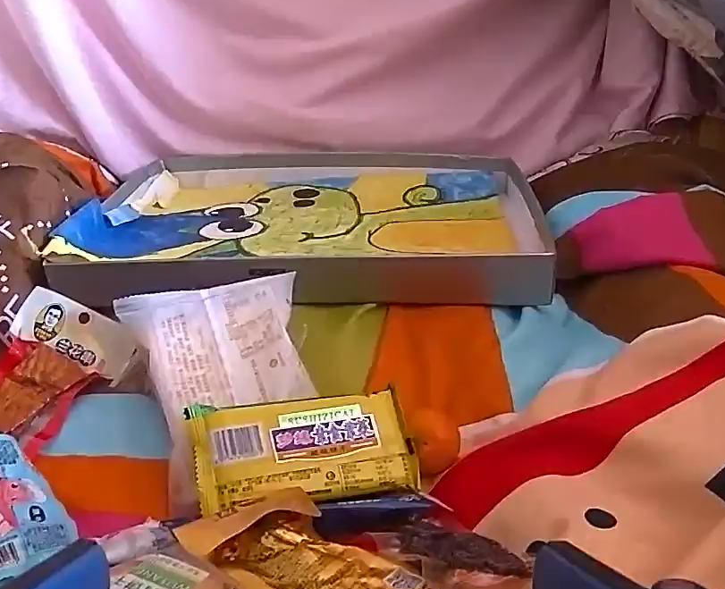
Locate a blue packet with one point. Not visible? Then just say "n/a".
[0, 504]
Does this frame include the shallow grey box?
Yes.
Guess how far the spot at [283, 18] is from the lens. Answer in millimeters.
631
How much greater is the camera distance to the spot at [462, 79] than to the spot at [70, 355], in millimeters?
272
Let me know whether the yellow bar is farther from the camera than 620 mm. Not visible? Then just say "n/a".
No.
